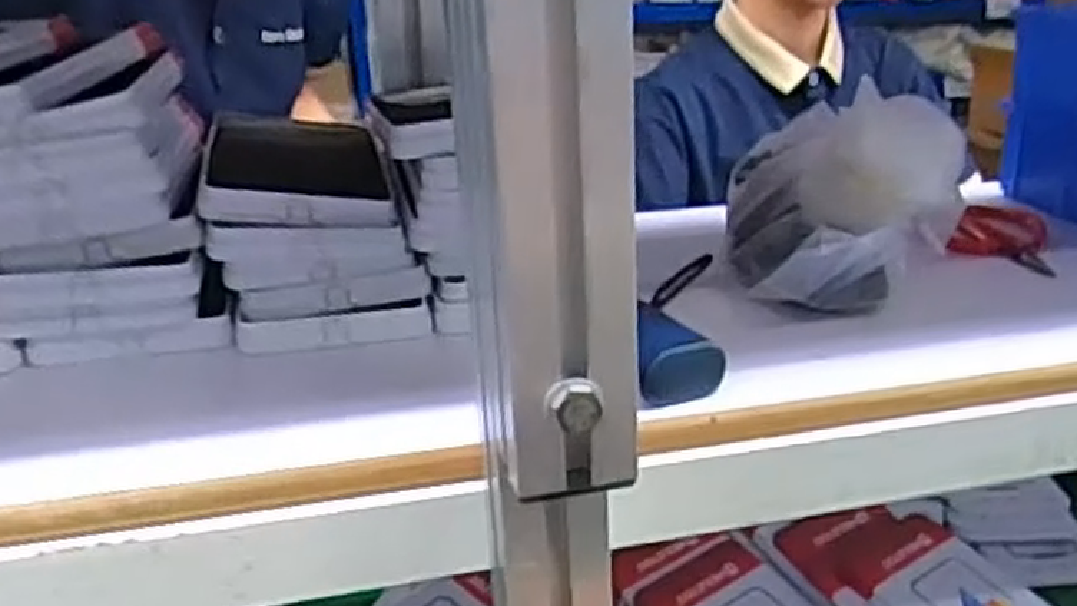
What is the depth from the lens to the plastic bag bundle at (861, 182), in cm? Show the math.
Edges: (725, 206), (966, 206)
Real size across the view ≈ 12.3 cm
Size in pixels = 966 − 725 = 241 px
Focal length ≈ 1120 px
Depth = focal length × real size / size in pixels = 1120 × 12.3 / 241 = 57.2 cm
